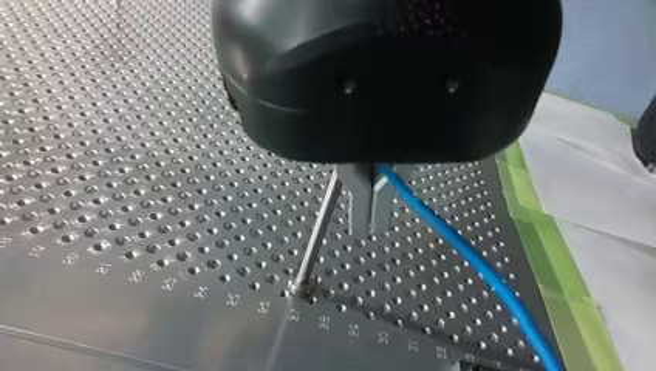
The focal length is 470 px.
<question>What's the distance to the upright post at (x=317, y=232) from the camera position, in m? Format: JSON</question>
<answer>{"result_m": 0.288}</answer>
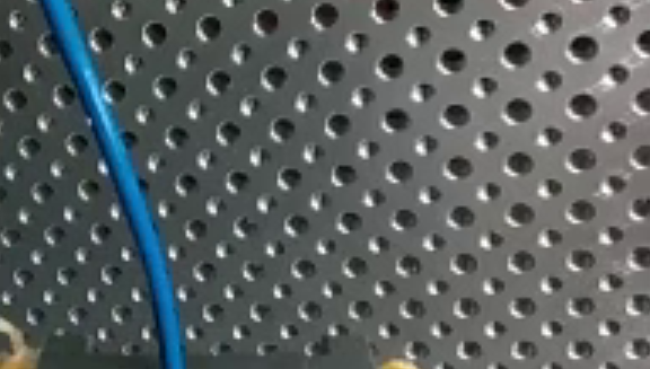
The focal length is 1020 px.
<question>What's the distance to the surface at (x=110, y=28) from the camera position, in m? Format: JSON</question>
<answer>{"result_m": 0.360}</answer>
